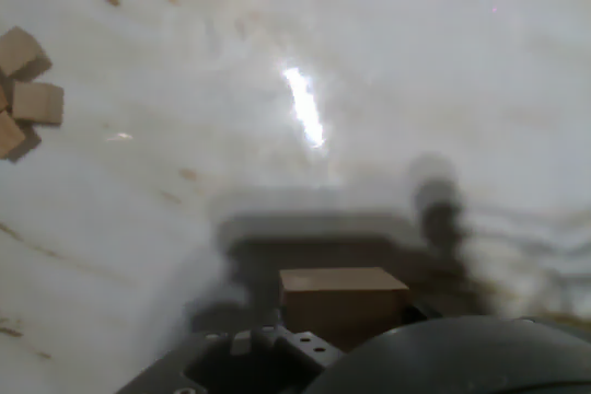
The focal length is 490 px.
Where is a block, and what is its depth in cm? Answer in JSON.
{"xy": [38, 97], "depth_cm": 30.7}
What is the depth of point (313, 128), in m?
0.324
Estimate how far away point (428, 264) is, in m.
0.331
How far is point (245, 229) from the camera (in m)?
0.328
